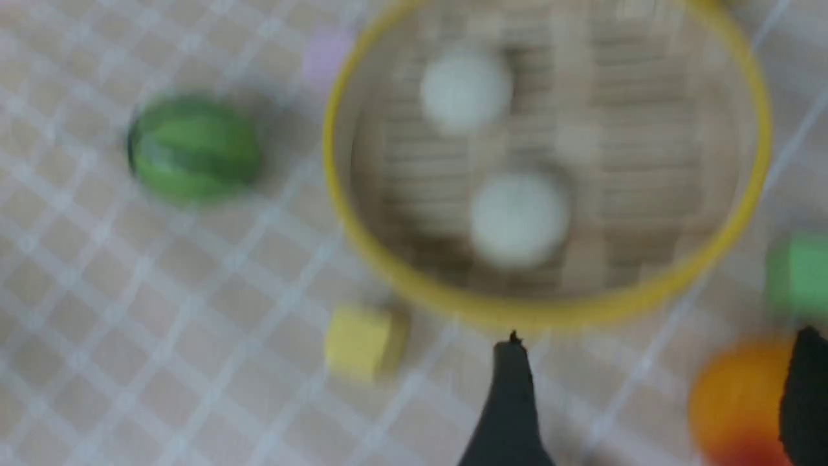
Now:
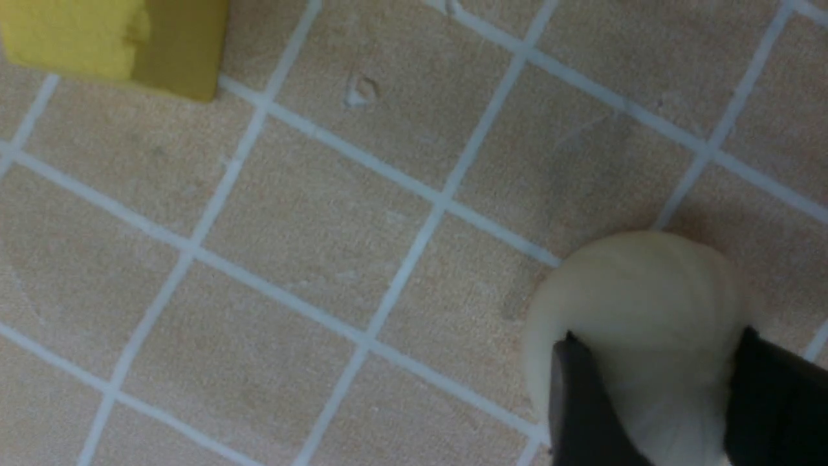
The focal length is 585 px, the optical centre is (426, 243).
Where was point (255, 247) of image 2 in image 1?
out of view
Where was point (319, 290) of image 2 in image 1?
out of view
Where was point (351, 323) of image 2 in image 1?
out of view
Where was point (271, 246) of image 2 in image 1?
out of view
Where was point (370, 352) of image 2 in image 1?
out of view
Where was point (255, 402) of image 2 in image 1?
out of view
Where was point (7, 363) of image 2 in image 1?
out of view
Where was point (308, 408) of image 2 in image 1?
out of view
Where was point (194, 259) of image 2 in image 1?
out of view
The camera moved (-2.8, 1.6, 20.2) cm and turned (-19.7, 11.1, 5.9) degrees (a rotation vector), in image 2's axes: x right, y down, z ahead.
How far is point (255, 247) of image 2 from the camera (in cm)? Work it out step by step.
Same point in image 1: out of view, so can't triangulate
Estimated depth ≈ 14.7 cm
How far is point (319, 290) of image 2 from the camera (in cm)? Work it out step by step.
Same point in image 1: out of view, so can't triangulate
Estimated depth ≈ 14.6 cm
